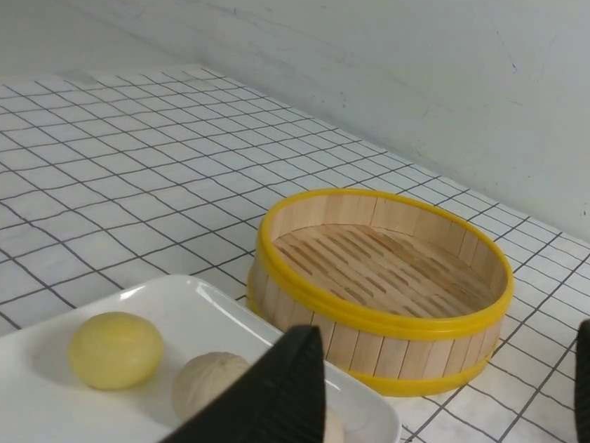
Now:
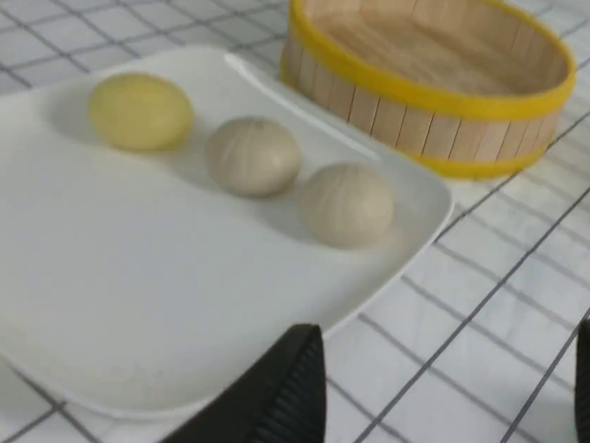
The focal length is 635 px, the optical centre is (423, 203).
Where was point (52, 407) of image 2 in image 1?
out of view
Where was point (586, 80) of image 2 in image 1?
[529, 278]
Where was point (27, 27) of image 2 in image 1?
[16, 260]
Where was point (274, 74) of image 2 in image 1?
[241, 294]
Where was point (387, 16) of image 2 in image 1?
[347, 230]
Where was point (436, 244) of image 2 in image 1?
out of view
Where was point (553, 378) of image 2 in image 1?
out of view
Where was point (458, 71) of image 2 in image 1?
[410, 283]
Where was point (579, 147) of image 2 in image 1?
[523, 350]
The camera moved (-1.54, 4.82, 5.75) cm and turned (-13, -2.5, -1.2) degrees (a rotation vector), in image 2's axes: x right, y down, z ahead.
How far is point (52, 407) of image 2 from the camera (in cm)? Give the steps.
Same point in image 1: out of view, so can't triangulate
Depth ≈ 24.8 cm
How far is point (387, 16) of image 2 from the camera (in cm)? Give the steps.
Same point in image 1: (347, 230)
Lens distortion: small
With the camera's turn undone = (347, 230) rotated by (13, 2.5, 1.2) degrees = (375, 83)
Parallax in y = 83 - 16 = 67 px
Pixels from centre = 83 - 203 = -120 px
Depth = (focal length × move down - pixels from centre × move ahead) / parallax = (635 × 4.82 - (-120) × 5.75) / 67 = (3060.7 - (-690)) / 67 = 3750.7 / 67 = 56.0 cm
